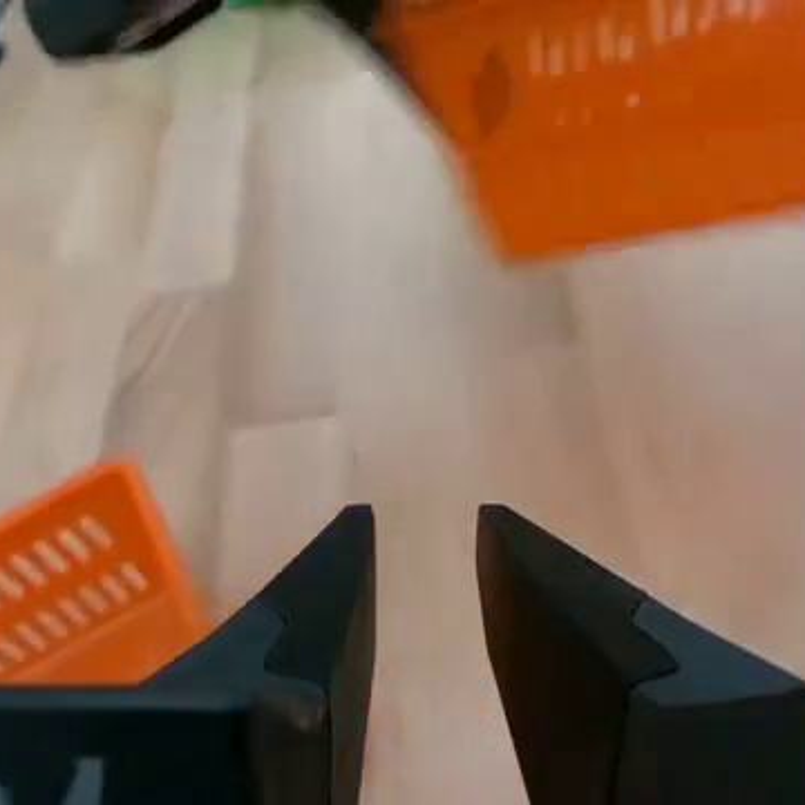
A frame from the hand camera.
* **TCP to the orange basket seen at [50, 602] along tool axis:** 8.5 cm.
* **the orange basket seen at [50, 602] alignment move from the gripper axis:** 10.5 cm left, then 7.4 cm down.
